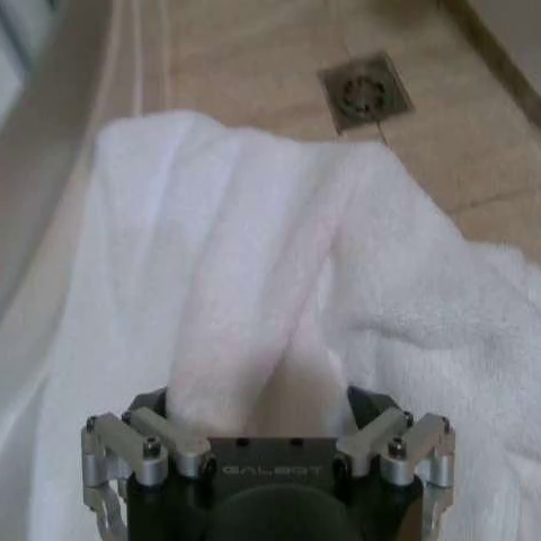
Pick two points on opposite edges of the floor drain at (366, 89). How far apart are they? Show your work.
Physical size ≈ 11.7 cm
Edges: (329, 102), (400, 79)
Size in the image = √((400 − 329)² + (102 − 79)²) = 75 px
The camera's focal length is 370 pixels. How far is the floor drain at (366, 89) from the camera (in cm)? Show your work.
Distance from the camera = focal length × physical size ÷ size in the image = 370 × 11.7 ÷ 75 = 57.7 cm
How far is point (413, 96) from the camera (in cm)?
57.9
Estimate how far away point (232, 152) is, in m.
0.29
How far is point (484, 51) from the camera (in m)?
0.57
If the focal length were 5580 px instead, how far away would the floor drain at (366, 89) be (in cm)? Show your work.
Distance from the camera = focal length × physical size ÷ size in the image = 5580 × 11.7 ÷ 75 = 870.5 cm
